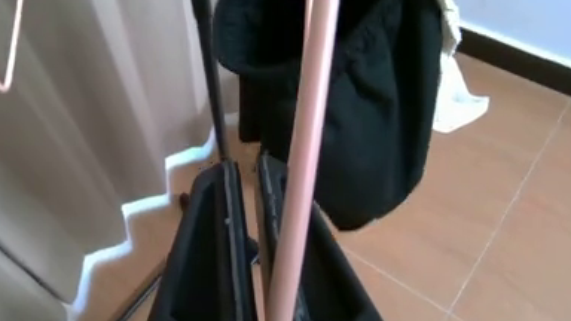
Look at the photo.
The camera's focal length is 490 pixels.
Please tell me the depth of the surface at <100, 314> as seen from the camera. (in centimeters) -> about 119.7 cm
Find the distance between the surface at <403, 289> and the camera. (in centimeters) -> about 124.7 cm
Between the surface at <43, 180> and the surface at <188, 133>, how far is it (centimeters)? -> about 50.4 cm
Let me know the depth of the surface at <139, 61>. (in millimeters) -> about 1046 mm
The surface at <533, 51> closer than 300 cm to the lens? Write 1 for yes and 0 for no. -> 1
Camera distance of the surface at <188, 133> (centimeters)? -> about 139.1 cm
